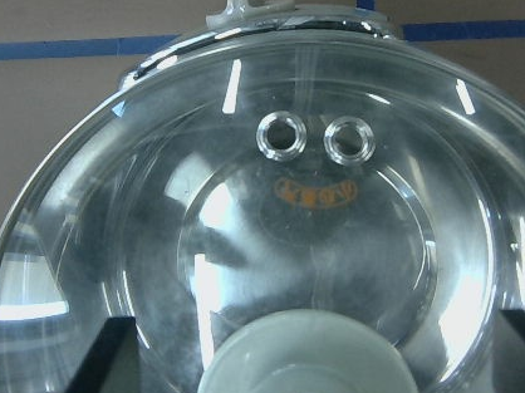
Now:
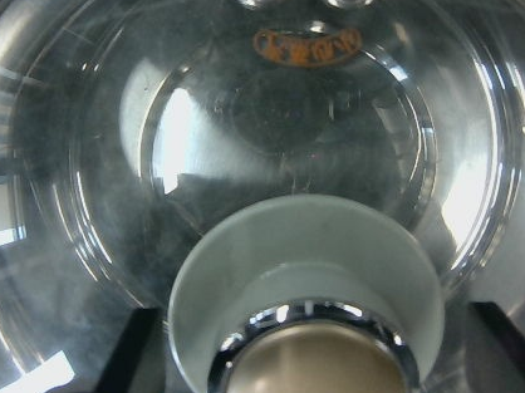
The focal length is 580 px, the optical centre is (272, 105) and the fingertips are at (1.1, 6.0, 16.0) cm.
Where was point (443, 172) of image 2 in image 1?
[444, 283]
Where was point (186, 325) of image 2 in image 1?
out of view
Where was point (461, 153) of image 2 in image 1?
[460, 268]
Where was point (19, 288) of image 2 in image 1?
[63, 355]
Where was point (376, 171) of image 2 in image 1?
[382, 280]
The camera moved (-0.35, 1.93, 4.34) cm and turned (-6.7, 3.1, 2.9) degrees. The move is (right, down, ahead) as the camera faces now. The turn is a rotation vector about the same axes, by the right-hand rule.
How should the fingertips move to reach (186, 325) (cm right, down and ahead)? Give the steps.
Match in image 1: out of view, so can't triangulate
Depth by eye ≈ 14.2 cm
Right of the camera = (x - centre x) · depth / focal length = (186 - 272) · 14.2 / 580 = -2.1 cm
Down from the camera = (y - centre y) · depth / focal length = (325 - 105) · 14.2 / 580 = 5.4 cm
Offset = (right, down, depth) - fingertips = (-2.1, 5.4, 14.2) - (1.1, 6.0, 16.0) = (-3.2, -0.6, -1.8) cm
If I closed now, would that point be between the fingertips? maybe
